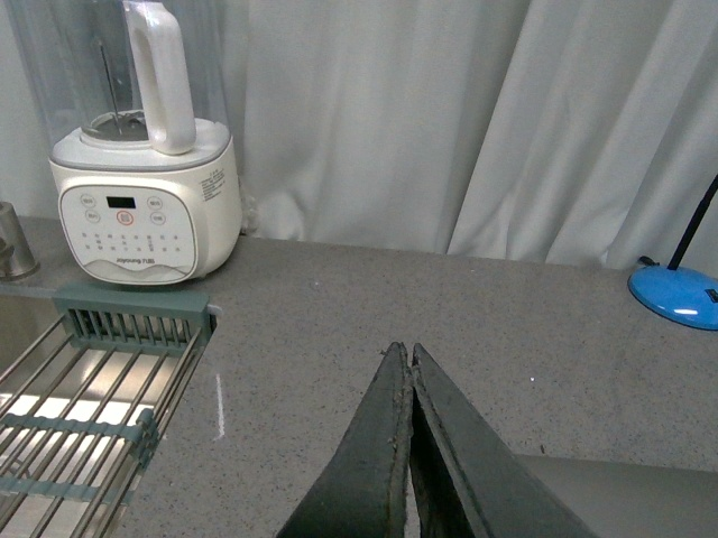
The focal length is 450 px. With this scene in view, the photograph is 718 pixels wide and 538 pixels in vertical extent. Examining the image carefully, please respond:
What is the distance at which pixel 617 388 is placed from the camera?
19.31 inches

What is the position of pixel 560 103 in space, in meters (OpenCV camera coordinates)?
(0.267, -0.227, 0.588)

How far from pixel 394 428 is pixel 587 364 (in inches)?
20.67

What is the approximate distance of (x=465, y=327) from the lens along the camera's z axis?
1.837 feet

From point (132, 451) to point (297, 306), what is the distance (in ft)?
0.791

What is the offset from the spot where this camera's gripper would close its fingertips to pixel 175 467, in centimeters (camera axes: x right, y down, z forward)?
(-16.5, 14.5, 27.5)

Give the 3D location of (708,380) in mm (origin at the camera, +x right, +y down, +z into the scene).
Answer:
(403, 121, 511)

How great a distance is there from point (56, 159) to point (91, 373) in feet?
0.844

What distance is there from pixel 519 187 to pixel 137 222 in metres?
0.517

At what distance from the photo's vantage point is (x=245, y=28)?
0.576m

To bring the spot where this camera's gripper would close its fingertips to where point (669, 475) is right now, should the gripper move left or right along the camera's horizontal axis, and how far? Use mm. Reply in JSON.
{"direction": "right", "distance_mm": 271}

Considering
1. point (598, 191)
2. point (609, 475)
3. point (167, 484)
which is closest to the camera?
point (167, 484)

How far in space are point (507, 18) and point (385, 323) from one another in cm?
40.0

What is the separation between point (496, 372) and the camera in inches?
19.60

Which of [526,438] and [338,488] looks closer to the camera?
[338,488]

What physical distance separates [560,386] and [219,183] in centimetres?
45.9

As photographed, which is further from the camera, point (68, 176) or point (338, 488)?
point (68, 176)

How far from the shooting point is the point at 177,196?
49.5 centimetres

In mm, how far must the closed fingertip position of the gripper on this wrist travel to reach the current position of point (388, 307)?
484

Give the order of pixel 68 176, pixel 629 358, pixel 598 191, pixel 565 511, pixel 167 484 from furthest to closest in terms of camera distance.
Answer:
pixel 598 191
pixel 629 358
pixel 68 176
pixel 167 484
pixel 565 511

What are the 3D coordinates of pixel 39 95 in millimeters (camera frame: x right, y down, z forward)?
(-350, -197, 486)

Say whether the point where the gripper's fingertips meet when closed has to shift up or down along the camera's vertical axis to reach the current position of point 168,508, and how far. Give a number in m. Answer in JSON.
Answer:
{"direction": "down", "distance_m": 0.165}

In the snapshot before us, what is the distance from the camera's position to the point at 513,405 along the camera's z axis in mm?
461

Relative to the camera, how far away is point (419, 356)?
0.294 feet

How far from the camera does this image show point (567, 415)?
0.455 m

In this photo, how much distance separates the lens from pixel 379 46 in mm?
552
